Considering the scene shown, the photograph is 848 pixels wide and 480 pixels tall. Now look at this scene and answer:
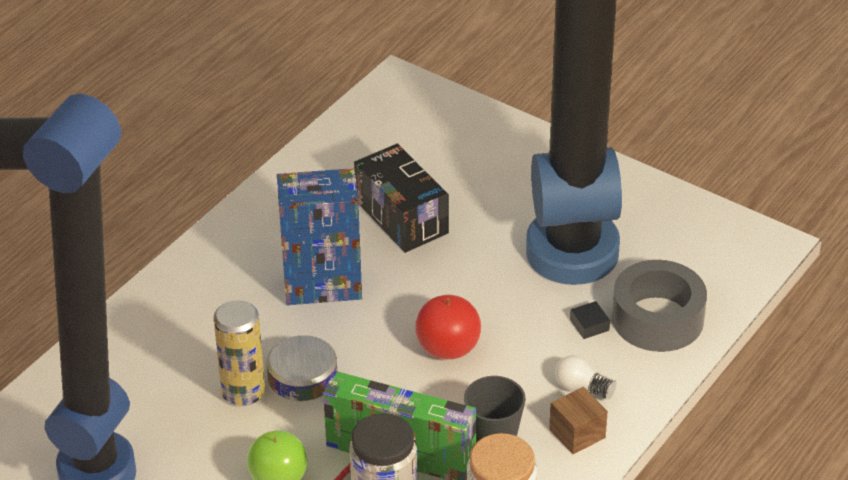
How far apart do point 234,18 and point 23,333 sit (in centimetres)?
92.0

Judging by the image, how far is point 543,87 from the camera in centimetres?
397.4

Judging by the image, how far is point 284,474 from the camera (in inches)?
93.86

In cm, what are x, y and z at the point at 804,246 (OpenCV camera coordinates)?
(49.3, 0.8, 271.9)

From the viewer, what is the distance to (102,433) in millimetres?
2342

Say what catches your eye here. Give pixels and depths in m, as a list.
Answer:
- box (425, 415): 2.380 m
- cup (496, 405): 2.471 m

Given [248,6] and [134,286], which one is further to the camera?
[248,6]

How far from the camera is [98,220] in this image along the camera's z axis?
2.14 metres

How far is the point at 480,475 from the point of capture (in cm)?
229.7

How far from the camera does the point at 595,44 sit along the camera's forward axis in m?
2.44

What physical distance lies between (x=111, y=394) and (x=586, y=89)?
2.163 ft

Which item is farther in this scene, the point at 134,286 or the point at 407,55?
the point at 407,55

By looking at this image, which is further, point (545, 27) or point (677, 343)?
point (545, 27)

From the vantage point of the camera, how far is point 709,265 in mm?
2694

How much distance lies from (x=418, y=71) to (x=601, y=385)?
680 mm

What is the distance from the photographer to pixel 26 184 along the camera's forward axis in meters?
3.78

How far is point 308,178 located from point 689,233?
0.52m

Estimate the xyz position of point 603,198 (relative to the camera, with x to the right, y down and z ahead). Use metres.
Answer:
(0.222, -0.051, 2.593)
